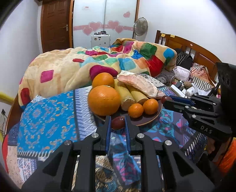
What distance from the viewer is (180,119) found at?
19.7 centimetres

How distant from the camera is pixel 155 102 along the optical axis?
18.2 centimetres

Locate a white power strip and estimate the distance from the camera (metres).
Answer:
[177,90], 0.587 metres

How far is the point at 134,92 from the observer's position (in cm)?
21.8

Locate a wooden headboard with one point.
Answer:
(188, 48)

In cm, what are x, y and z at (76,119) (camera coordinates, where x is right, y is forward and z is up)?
(-9.7, 18.9, -5.5)

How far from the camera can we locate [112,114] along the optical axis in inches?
7.07

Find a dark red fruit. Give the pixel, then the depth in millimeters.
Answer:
(118,124), 124 millimeters

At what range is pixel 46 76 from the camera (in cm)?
38.1

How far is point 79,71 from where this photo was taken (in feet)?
1.38

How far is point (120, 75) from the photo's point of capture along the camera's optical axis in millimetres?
234

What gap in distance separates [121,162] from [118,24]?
2.27 metres

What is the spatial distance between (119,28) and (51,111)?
216.9 cm

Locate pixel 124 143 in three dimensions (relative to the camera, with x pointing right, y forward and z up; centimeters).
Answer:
(1.2, 15.3, -9.0)

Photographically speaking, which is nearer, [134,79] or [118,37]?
[134,79]

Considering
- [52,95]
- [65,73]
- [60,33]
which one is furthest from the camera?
[60,33]

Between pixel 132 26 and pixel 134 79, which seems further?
pixel 132 26

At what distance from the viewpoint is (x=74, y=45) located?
5.115 ft

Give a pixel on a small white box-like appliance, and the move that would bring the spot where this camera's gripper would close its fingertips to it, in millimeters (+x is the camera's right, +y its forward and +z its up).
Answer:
(100,40), offset (-319, 1287, 1034)

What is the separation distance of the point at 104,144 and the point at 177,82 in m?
0.78

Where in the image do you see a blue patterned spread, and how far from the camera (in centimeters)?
[47,112], 19.1 centimeters

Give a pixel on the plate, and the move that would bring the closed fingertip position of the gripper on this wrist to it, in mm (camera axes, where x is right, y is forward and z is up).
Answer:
(149, 121), offset (62, 39, -18)

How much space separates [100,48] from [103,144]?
102.7 centimetres
